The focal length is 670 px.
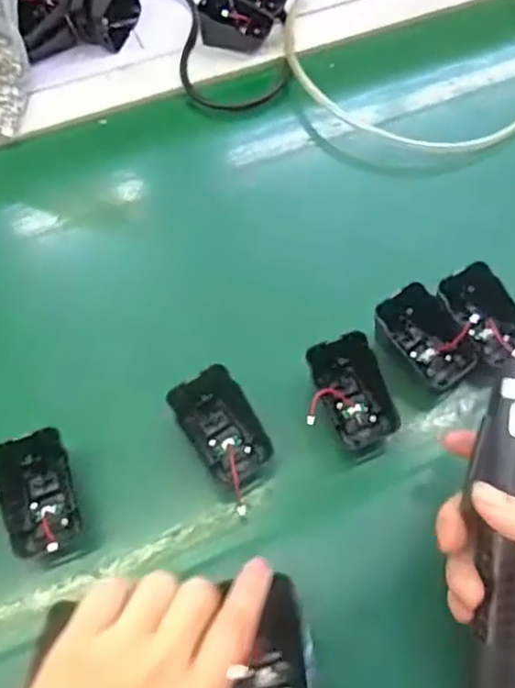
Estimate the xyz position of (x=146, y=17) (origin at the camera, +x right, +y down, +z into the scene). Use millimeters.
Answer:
(-111, -324, 649)

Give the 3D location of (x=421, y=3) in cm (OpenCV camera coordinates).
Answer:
(16.7, -34.7, 65.7)

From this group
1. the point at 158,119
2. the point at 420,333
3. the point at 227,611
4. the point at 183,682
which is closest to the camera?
the point at 183,682

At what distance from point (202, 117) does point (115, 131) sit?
8.0cm

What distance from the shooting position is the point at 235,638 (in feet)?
1.051

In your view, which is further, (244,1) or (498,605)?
(244,1)

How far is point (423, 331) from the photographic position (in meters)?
0.458

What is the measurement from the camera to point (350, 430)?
0.433 m

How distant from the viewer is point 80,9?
0.609 metres

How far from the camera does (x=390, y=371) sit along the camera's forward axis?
1.535ft

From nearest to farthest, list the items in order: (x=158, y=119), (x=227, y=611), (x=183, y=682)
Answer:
(x=183, y=682) < (x=227, y=611) < (x=158, y=119)

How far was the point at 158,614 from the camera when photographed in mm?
322

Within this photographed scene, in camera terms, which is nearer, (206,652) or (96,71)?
(206,652)

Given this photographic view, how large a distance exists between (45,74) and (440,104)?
36.4 cm

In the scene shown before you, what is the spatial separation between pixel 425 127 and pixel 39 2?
36.7cm

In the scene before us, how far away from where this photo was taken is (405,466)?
430mm

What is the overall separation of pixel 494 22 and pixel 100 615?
62.5 centimetres

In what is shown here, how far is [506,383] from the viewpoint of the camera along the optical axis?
0.343 meters

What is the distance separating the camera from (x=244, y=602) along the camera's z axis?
1.106 feet

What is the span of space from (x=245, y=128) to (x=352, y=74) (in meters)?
0.112

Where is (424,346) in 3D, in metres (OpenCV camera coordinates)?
(0.116, 0.001, 0.459)

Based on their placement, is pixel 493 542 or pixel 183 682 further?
pixel 493 542

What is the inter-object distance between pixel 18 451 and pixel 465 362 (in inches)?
11.43
